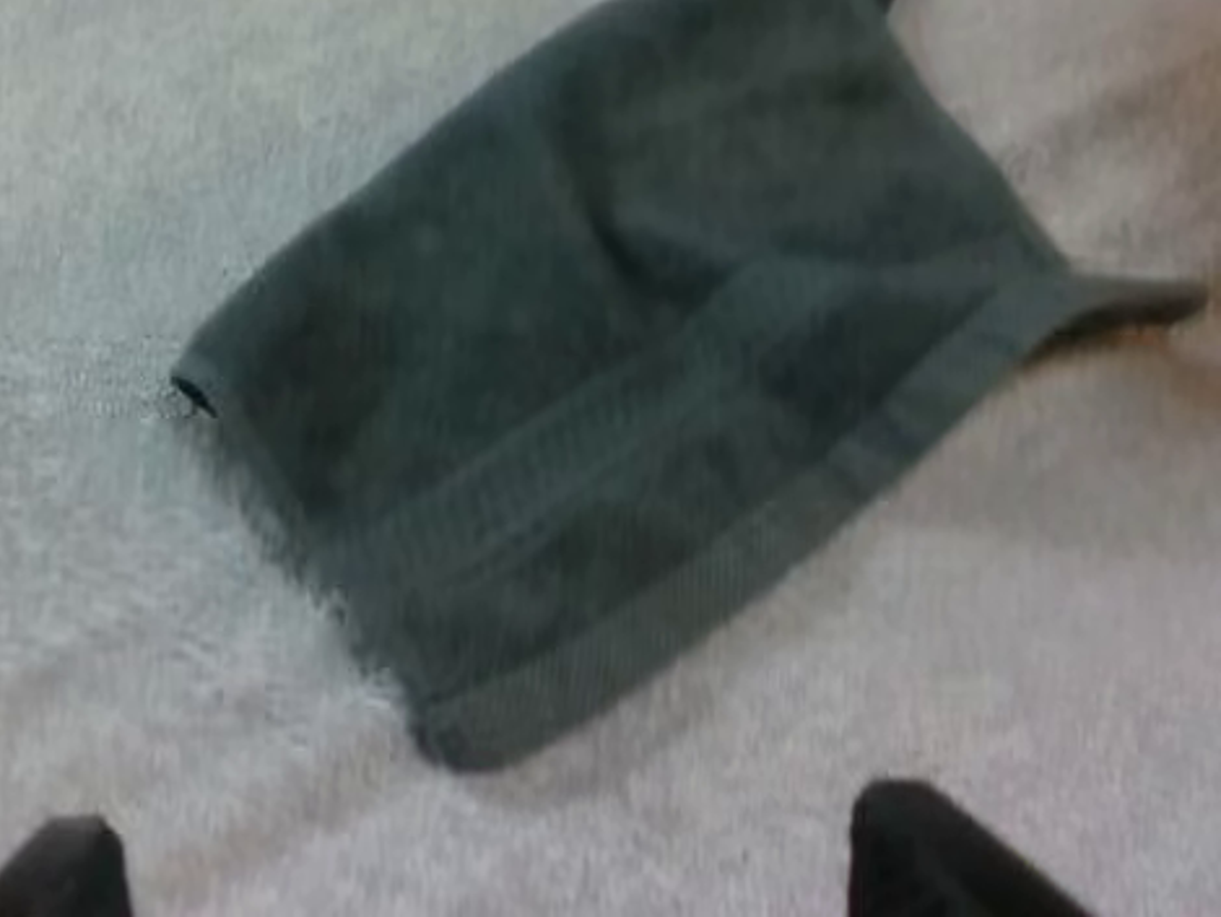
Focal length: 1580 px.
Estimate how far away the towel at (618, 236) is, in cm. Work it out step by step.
Physical span ≈ 16.0 cm
Endpoints: (505, 68), (821, 538)
Span in the image = √((821 - 505)² + (538 - 68)²) = 566 px
Depth = focal length × physical span / span in the image = 1580 × 16.0 / 566 = 44.7 cm
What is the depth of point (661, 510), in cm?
39.4
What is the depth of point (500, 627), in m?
0.373
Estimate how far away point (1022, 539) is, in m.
0.407
